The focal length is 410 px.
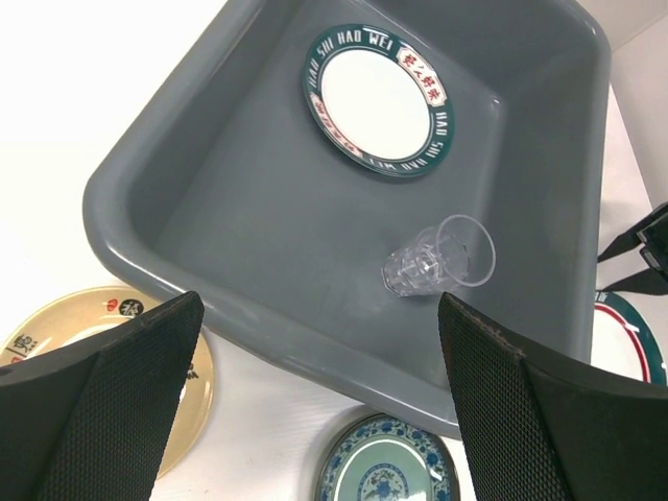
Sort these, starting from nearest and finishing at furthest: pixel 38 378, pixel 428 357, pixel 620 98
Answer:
pixel 38 378
pixel 428 357
pixel 620 98

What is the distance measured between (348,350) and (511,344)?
6.15 inches

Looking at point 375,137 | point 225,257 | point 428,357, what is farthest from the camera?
point 375,137

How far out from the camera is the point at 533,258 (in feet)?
1.337

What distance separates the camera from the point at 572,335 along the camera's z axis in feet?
1.087

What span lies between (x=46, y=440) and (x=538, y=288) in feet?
1.300

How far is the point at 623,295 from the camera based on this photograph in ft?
1.959

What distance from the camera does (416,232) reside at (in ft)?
1.535

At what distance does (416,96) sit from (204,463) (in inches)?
18.26

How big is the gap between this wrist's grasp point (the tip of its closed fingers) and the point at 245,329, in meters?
0.086

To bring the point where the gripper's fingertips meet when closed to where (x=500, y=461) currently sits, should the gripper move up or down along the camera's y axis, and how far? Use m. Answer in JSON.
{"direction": "down", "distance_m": 0.030}

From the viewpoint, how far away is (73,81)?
35.8 cm

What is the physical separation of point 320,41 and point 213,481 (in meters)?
0.450

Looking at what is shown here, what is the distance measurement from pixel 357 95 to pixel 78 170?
30.1 centimetres

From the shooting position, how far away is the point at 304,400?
36.9cm

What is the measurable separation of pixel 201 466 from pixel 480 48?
0.576 metres

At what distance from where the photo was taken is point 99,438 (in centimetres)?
8.5

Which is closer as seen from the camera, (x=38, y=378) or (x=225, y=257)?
(x=38, y=378)

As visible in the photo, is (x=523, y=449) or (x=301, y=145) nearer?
(x=523, y=449)

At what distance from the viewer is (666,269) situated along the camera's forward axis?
1.511 feet

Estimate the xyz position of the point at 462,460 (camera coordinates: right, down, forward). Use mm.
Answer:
(132, 212, 417)

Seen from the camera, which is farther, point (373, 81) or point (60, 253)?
point (373, 81)

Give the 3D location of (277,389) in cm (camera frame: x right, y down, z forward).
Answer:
(-5.0, 12.0, 36.1)

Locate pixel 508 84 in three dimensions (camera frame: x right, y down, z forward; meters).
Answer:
(0.244, -0.238, 0.568)

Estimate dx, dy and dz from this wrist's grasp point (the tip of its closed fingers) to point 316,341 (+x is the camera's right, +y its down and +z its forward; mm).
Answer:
(-4, 34, 87)

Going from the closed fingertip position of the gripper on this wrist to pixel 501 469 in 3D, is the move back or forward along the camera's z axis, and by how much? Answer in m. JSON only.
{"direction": "back", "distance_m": 0.059}

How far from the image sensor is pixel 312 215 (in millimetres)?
418
